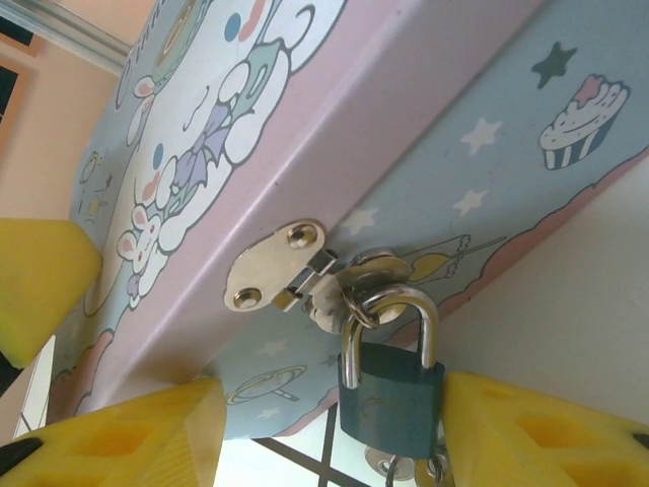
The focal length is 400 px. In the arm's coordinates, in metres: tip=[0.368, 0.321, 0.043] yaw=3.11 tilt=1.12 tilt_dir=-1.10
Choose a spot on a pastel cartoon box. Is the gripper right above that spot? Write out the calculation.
Pastel cartoon box: at (446, 122)
Spot straight below the gripper: (338, 396)
Offset right in the image ≈ 0.050 m
Offset up in the image ≈ 0.034 m
Image right, in the arm's axes = (cos(yaw), sin(yaw)) = (cos(3.11), sin(3.11)) = (-1.000, 0.032)
Image up, in the arm's axes = (-sin(yaw), cos(yaw)) = (-0.032, -1.000)
Move = offset right * image right + offset up * image up = 0.050 * (-1.000, 0.032) + 0.034 * (-0.032, -1.000) = (-0.051, -0.032) m
Goal = tip + move = (0.368, 0.321) + (-0.051, -0.032) = (0.317, 0.289) m
Length of the move = sqrt((-0.051)^2 + (-0.032)^2) = 0.060 m
Lined up (within 0.02 m)? 0.060 >= 0.02, so no
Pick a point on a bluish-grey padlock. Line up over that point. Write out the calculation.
Bluish-grey padlock: at (390, 391)
Spot straight below the gripper: (338, 396)
Offset right in the image ≈ 0.015 m
Offset up in the image ≈ -0.001 m
Image right, in the arm's axes = (cos(yaw), sin(yaw)) = (cos(3.11), sin(3.11)) = (-1.000, 0.032)
Image up, in the arm's axes = (-sin(yaw), cos(yaw)) = (-0.032, -1.000)
Move = offset right * image right + offset up * image up = 0.015 * (-1.000, 0.032) + (-0.001) * (-0.032, -1.000) = (-0.015, 0.001) m
Goal = tip + move = (0.368, 0.321) + (-0.015, 0.001) = (0.353, 0.322) m
Length of the move = sqrt((-0.015)^2 + 0.001^2) = 0.015 m
Lined up before the move (within 0.02 m)? 0.015 < 0.02, so yes
